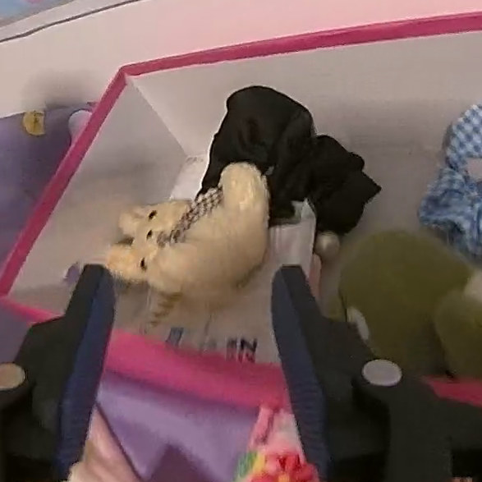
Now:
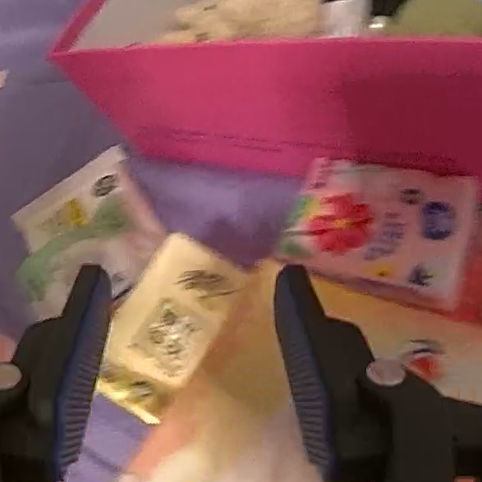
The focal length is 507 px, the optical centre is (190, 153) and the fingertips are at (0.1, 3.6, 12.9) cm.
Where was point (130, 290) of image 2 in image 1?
out of view
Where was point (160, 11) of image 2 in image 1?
[103, 214]
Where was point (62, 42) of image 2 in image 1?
[0, 286]
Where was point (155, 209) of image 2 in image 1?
[113, 435]
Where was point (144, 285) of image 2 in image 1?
out of view
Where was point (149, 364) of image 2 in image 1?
out of view
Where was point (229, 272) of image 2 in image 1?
out of view
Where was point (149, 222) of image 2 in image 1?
[107, 451]
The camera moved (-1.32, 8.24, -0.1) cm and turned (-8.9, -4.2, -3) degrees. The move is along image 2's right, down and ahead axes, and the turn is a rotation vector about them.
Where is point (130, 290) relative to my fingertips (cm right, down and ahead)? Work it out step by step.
Match in image 1: out of view, so can't triangulate
Depth ≈ 22.6 cm
Right of the camera ≈ -2.7 cm
Down from the camera ≈ 6.3 cm
Offset = (right, down, depth) − fingertips = (-2.7, 6.3, 22.6) − (0.1, 3.6, 12.9) = (-2.8, 2.7, 9.7) cm
Would closing now pinch that exact spot? no
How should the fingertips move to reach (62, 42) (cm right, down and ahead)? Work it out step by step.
Match in image 1: (0, 286)
Lens distortion: too large to triangulate
Depth ≈ 26.4 cm
Right of the camera ≈ -6.9 cm
Down from the camera ≈ -6.0 cm
Offset = (right, down, depth) − fingertips = (-6.9, -6.0, 26.4) − (0.1, 3.6, 12.9) = (-7.0, -9.6, 13.5) cm
Would closing now pinch that exact spot? no
